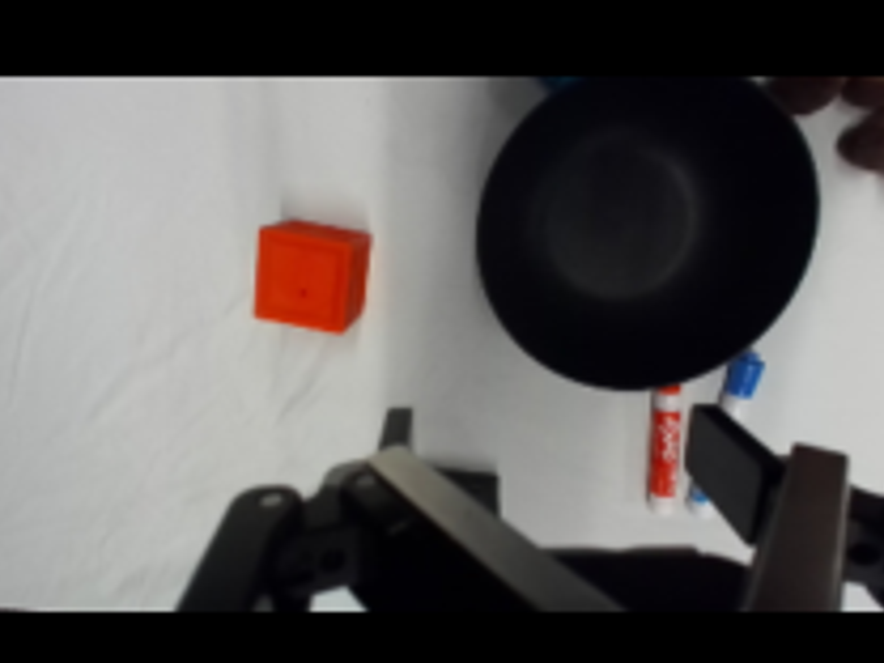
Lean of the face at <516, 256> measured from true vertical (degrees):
36°
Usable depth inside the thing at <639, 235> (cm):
5.5cm
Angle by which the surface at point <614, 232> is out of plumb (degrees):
89°
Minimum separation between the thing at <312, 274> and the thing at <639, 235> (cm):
7.3cm
